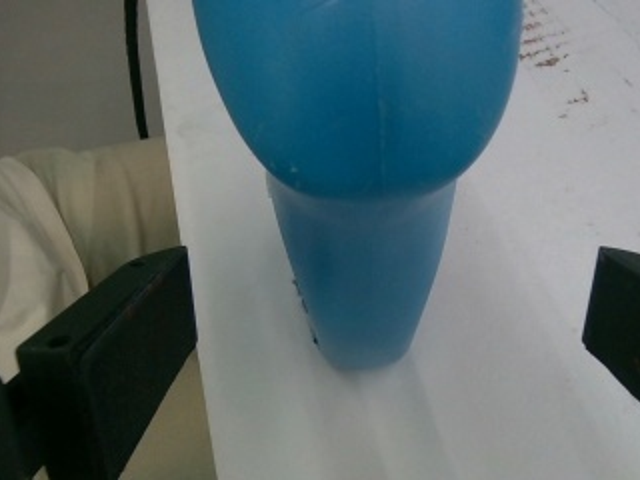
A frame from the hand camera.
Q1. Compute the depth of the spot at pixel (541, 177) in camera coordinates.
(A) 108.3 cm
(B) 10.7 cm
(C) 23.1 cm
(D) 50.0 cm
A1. (C) 23.1 cm

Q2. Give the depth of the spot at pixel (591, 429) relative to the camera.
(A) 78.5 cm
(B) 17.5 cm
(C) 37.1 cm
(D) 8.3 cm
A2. (B) 17.5 cm

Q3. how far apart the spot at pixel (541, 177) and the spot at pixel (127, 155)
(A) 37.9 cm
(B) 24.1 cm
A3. (A) 37.9 cm

